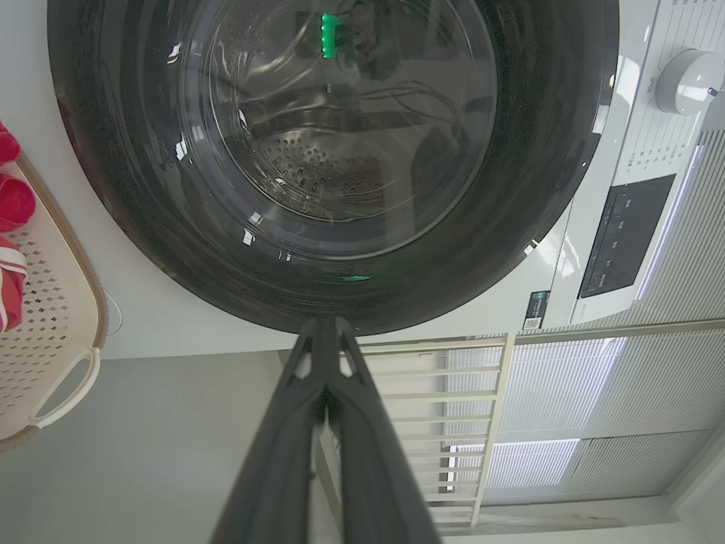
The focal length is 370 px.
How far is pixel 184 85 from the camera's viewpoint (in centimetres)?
34.8

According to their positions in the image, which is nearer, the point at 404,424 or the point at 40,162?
the point at 40,162

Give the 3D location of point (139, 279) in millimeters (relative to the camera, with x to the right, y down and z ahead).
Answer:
(-276, 10, 433)

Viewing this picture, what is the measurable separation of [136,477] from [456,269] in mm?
730

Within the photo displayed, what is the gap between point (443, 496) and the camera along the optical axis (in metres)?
2.437

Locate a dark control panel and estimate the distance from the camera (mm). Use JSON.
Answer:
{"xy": [623, 235], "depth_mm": 449}

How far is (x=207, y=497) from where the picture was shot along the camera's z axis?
3.121ft

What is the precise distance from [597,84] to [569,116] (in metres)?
0.032

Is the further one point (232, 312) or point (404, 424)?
point (404, 424)

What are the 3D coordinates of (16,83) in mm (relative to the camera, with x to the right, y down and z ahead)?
(-351, -194, 341)

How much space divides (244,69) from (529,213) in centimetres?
31.5

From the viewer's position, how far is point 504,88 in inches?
13.51

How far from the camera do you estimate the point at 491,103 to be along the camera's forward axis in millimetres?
353

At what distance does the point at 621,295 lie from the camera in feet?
1.655

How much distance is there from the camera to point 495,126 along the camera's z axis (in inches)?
14.25

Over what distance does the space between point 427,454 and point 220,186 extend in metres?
2.295

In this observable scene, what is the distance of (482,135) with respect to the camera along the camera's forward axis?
0.371 m

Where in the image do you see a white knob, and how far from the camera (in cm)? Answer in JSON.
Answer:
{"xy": [690, 79], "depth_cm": 33.4}

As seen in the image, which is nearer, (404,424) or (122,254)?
(122,254)
